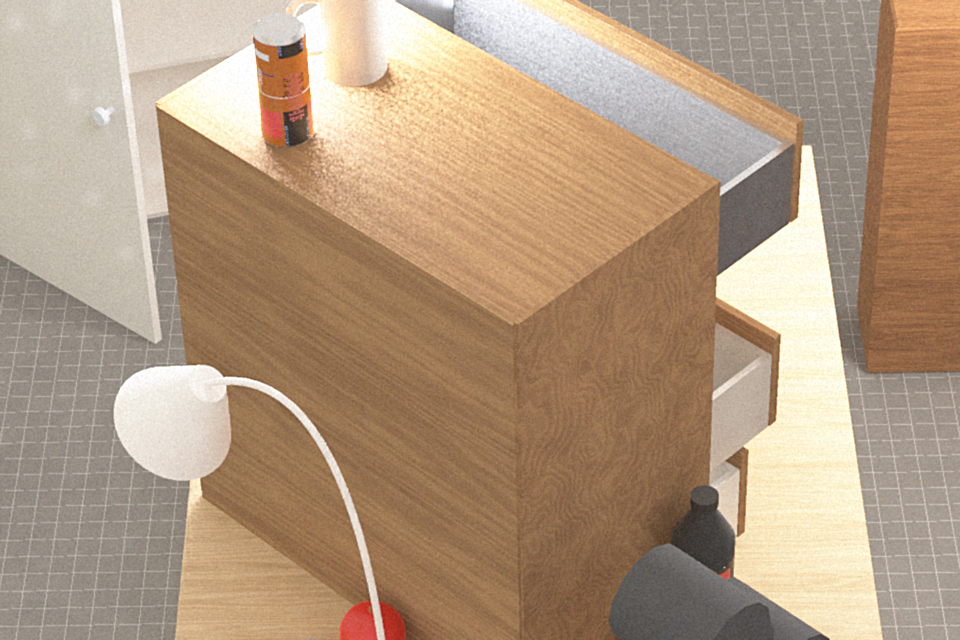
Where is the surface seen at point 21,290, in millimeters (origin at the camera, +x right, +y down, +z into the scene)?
(-722, -46, 4716)

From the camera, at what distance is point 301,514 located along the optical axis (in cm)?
329.3

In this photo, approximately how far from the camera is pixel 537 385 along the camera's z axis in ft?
9.445

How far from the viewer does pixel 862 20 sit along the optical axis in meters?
5.208

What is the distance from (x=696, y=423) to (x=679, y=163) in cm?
31.5

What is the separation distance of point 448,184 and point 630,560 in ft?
1.588

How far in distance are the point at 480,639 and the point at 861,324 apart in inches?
62.22

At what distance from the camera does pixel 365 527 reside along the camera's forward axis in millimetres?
3203

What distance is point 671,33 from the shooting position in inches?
204.42

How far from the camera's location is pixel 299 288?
10.010ft

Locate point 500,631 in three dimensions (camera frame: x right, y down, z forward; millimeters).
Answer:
(21, 323, 3108)

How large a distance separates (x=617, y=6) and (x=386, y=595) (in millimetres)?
2209

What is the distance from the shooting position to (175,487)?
4.373 meters

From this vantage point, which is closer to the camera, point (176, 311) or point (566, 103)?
point (566, 103)

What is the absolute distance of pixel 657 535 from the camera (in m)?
3.199

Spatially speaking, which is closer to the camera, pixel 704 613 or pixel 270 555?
pixel 704 613

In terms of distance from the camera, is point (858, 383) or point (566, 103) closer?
point (566, 103)
